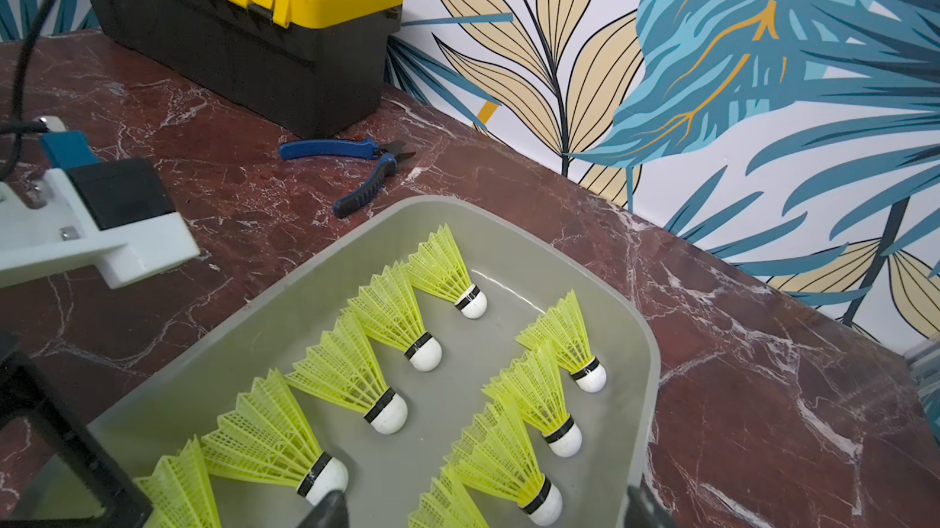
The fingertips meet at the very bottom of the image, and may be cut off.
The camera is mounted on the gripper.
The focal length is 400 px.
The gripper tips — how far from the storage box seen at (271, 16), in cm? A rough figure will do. 44 centimeters, roughly.
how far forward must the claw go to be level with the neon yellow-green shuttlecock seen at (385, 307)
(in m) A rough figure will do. I'd say 0.20 meters.
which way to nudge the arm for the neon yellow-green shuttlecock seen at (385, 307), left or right Left, as far as I can tell.
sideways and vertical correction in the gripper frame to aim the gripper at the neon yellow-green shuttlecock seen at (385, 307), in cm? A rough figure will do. Move 8 centimeters left and 6 centimeters down.
